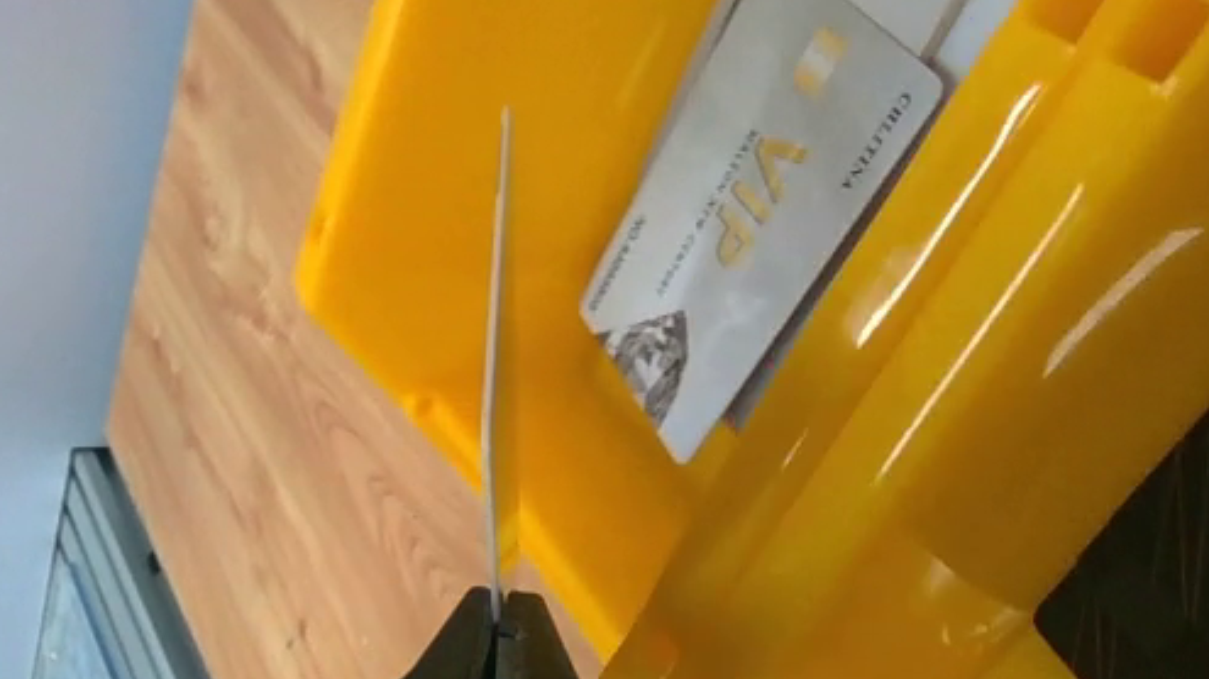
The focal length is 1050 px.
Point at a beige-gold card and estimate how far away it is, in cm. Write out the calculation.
Position in the image: (807, 108)
Opposite edges: (623, 372), (862, 15)
Span in pixels = sqrt((862 - 623)**2 + (372 - 15)**2) = 430 px
Physical span ~ 8.3 cm
Distance = focal length * physical span / span in pixels = 1050 * 8.3 / 430 = 20.3 cm
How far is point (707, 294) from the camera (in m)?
0.209
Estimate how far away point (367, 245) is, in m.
0.204
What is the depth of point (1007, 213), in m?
0.099
